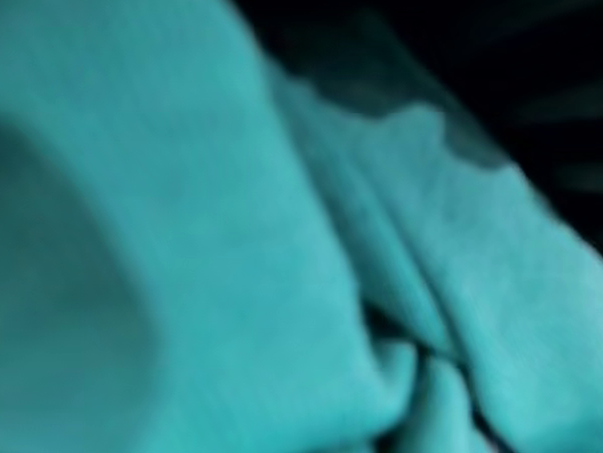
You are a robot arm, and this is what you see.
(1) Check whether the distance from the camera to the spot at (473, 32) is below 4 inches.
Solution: Yes.
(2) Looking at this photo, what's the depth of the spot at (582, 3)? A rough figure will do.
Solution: The scene depth at the spot at (582, 3) is 2 inches.
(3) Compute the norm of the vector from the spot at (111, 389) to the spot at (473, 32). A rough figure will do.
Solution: Measured in 3D, the distance from the spot at (111, 389) to the spot at (473, 32) is 3 inches.
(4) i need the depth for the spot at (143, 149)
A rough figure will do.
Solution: The spot at (143, 149) sits 2 inches from the camera.
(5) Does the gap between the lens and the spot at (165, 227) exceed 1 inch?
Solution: Yes.
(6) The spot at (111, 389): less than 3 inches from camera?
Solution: Yes.
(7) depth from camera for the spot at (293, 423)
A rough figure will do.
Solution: The range from the camera to the spot at (293, 423) is 2 inches.
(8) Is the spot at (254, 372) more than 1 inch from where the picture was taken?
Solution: Yes.
